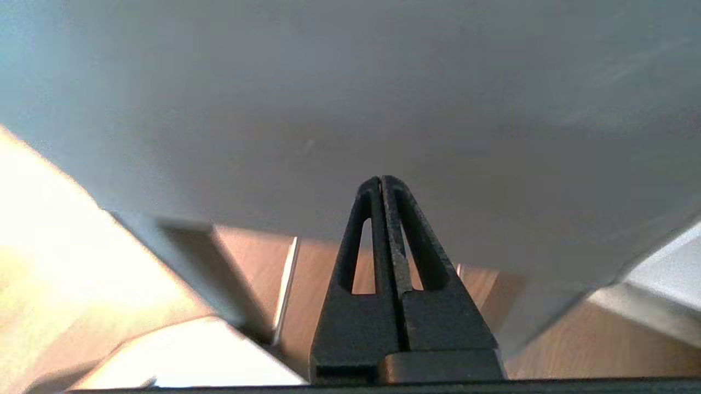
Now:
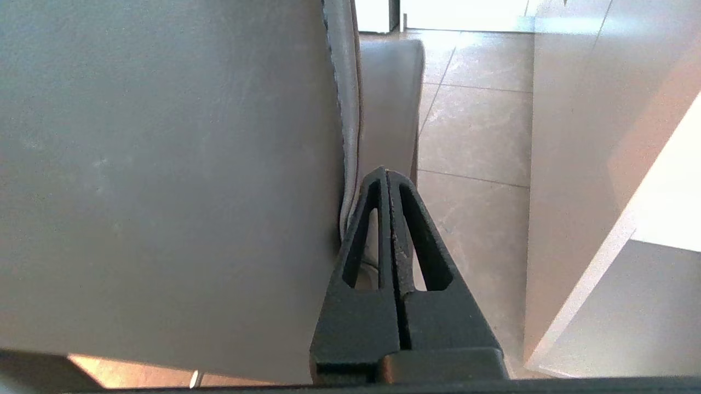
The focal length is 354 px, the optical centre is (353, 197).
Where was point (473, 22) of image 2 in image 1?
out of view
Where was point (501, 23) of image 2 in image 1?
out of view
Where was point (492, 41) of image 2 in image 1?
out of view
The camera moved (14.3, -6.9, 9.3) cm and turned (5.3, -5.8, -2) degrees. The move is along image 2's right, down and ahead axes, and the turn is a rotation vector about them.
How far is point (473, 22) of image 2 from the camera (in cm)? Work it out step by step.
In image 1: out of view, so can't triangulate
Depth ~ 146.3 cm
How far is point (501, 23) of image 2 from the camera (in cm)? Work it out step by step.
In image 1: out of view, so can't triangulate
Depth ~ 142.4 cm
